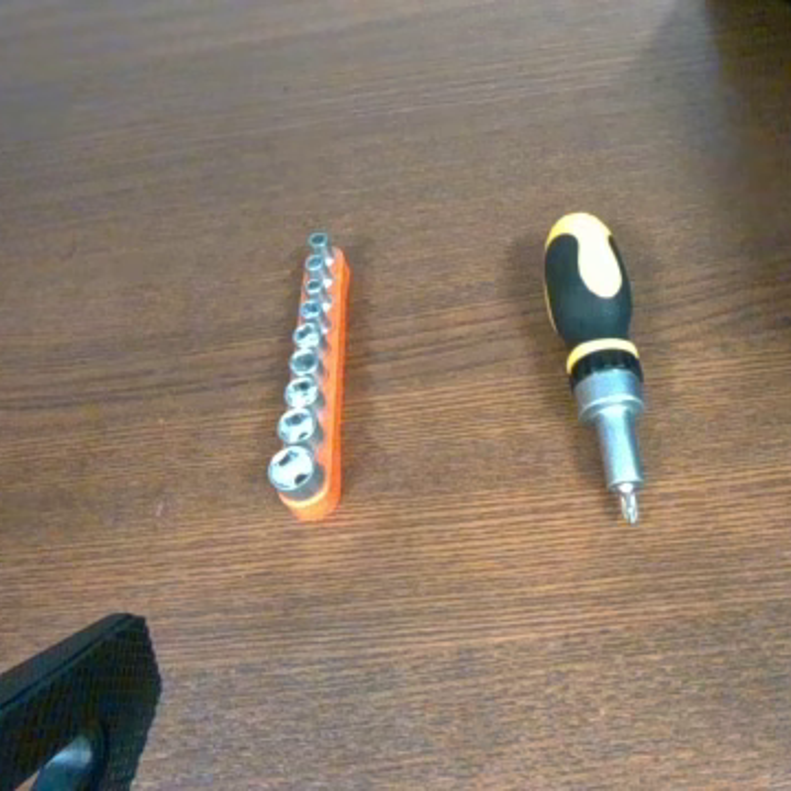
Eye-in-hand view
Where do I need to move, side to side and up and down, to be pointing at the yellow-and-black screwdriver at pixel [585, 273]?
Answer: right 3.2 cm, up 0.2 cm
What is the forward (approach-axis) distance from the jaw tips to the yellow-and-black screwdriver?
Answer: 17.1 cm
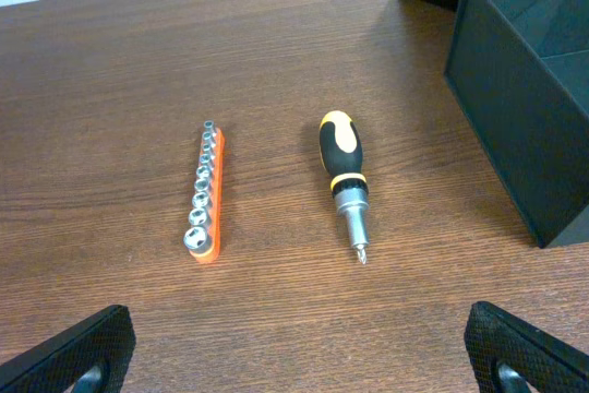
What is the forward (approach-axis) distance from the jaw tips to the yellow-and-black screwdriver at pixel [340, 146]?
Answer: 16.8 cm
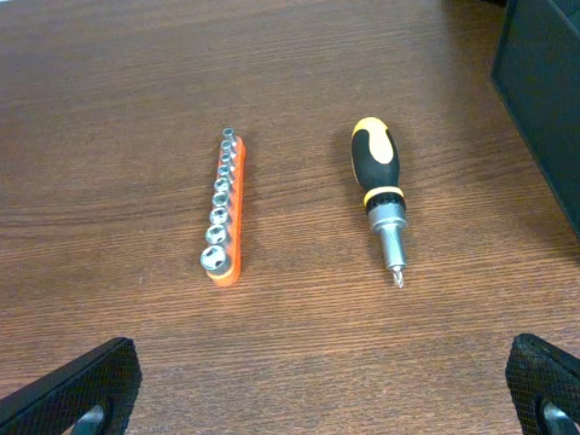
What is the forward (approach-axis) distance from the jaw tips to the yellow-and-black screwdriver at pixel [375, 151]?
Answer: 17.0 cm
